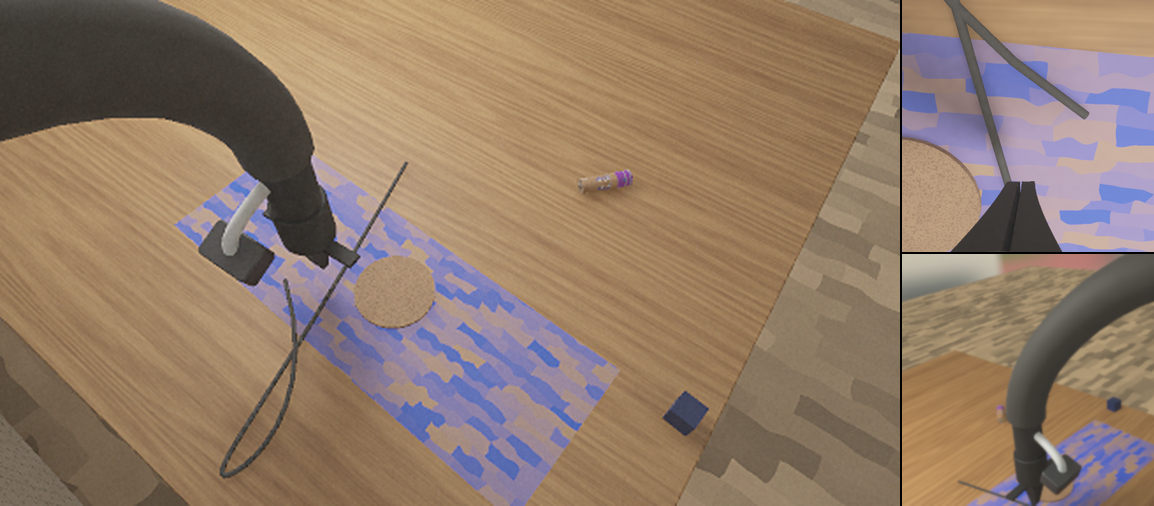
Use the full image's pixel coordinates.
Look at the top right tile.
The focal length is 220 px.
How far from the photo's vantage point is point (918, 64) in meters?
0.133

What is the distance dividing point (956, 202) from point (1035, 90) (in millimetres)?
96

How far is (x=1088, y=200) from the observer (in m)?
0.161

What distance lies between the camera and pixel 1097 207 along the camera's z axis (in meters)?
0.163

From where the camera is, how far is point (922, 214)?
6.51 inches

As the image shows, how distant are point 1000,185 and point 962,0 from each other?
116 millimetres

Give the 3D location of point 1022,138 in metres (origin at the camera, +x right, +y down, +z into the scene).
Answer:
(-0.004, 0.008, 0.146)

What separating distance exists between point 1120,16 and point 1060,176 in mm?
104

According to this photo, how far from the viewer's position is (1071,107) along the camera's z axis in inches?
5.22

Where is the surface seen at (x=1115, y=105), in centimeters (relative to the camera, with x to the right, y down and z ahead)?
(5.4, -1.3, 13.7)

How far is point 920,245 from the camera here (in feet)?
0.575

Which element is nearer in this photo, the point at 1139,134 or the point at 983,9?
the point at 983,9

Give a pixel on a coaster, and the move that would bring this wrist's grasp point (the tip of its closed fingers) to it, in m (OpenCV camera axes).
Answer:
(919, 196), offset (-0.072, 0.016, 0.038)

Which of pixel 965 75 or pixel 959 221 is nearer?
pixel 965 75

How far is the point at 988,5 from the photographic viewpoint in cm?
12.1

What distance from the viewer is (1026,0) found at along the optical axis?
119 mm
